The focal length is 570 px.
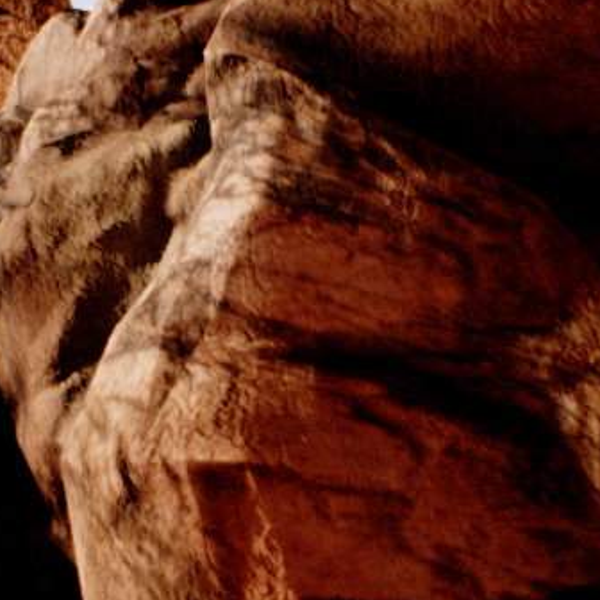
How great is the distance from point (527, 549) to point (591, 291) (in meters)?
2.51

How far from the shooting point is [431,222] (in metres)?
5.48

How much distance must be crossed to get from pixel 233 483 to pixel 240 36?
467 centimetres

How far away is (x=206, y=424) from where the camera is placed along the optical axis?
336 cm

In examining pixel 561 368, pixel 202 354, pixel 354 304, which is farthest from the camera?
pixel 561 368

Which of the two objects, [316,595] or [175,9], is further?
[175,9]

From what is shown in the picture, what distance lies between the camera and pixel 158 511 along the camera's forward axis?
320 centimetres

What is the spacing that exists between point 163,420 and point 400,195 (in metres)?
3.15

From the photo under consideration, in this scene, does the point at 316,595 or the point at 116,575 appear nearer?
the point at 316,595

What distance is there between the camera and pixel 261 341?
4118mm

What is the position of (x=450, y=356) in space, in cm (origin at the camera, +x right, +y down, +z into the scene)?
(125, 51, 495)

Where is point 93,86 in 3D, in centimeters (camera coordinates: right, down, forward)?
(-303, -300, 873)

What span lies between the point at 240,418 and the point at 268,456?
0.99 ft

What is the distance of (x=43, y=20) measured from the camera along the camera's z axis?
32.0 meters

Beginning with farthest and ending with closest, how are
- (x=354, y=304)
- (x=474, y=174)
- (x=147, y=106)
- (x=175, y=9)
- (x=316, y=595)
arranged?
(x=175, y=9) > (x=147, y=106) > (x=474, y=174) > (x=354, y=304) > (x=316, y=595)

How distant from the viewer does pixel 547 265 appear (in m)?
5.57

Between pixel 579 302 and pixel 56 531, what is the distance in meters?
6.25

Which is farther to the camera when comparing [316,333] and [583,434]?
[583,434]

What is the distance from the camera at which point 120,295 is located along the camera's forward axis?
6.23m

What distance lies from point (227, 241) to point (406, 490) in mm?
2315

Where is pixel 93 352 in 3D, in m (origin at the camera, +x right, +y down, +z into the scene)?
(-2.25, 0.59, 6.02)

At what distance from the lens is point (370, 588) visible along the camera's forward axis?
10.9 ft

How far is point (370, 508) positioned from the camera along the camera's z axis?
363 cm
